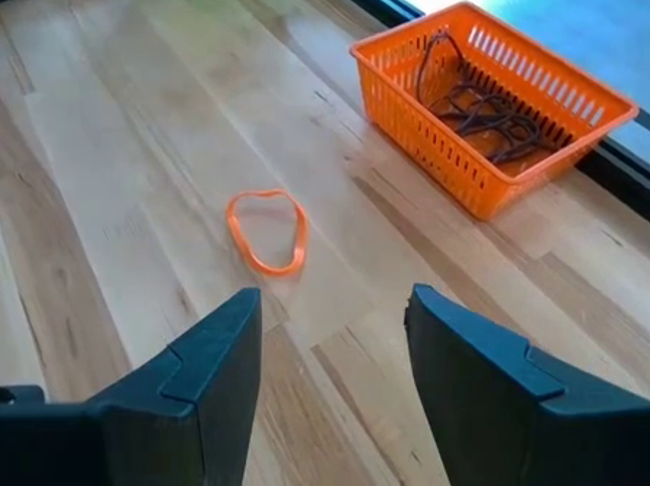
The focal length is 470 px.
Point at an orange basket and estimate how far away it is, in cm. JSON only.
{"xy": [573, 107], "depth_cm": 31.3}
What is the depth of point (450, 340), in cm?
8.0
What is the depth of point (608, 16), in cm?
194.6
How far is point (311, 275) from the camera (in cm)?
28.6
